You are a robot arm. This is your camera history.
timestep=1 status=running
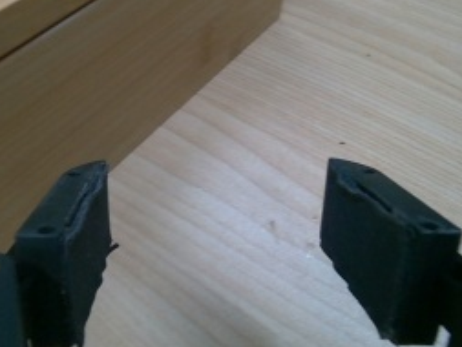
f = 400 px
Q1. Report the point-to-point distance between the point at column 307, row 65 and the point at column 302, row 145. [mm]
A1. ~54mm

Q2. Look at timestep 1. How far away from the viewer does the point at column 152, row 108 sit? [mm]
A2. ~168mm

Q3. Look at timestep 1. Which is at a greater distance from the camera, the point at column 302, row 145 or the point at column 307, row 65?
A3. the point at column 307, row 65

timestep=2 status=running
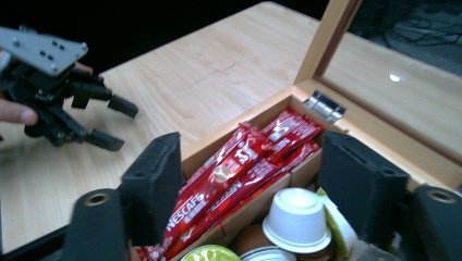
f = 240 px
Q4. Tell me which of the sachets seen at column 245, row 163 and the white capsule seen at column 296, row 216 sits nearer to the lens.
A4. the white capsule

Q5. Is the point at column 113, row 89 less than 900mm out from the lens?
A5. yes

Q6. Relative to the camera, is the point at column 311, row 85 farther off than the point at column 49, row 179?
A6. no

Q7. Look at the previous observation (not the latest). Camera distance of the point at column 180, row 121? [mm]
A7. ~184mm

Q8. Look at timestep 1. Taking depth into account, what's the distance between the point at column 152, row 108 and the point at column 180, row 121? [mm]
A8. ~19mm

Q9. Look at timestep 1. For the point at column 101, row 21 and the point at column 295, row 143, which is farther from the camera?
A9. the point at column 295, row 143

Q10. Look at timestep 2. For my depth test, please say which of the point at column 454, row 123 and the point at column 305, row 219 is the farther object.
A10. the point at column 454, row 123

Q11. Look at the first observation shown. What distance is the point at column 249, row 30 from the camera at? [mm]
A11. ~208mm

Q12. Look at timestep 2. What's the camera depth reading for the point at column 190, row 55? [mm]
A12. ~456mm

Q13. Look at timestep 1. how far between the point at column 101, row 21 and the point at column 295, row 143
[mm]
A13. ~100mm

